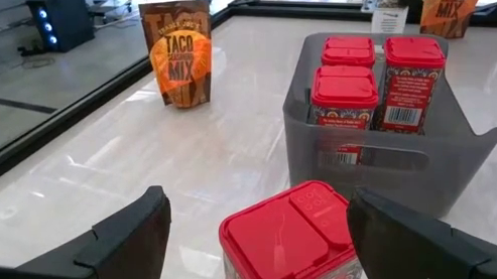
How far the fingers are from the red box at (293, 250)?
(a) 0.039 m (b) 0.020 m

(a) 0.039 m

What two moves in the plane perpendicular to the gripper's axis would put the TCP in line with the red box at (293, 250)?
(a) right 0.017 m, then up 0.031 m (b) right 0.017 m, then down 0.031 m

(b) right 0.017 m, then down 0.031 m

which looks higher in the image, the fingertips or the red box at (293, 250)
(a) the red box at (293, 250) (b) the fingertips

(b) the fingertips

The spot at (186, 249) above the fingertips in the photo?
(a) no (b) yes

(a) no

